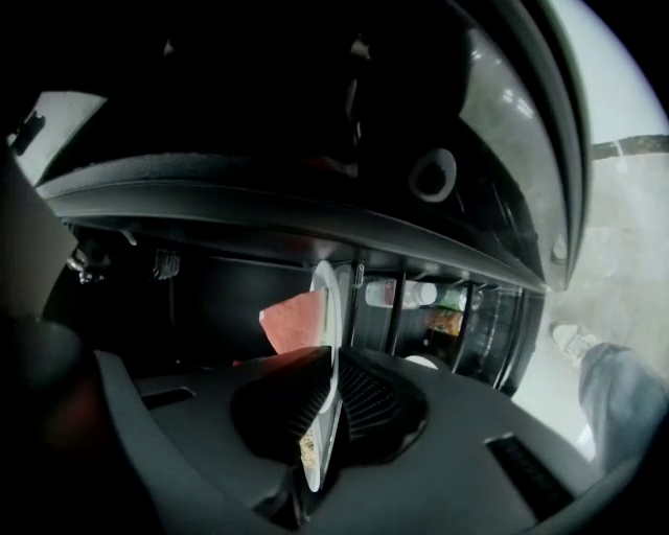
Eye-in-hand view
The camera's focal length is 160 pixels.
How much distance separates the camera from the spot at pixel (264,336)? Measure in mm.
328
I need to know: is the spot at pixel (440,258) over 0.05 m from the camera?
yep
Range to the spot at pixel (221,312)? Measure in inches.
11.9
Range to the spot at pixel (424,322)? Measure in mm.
448
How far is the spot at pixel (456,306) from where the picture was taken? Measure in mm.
335
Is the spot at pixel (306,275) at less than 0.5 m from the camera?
yep
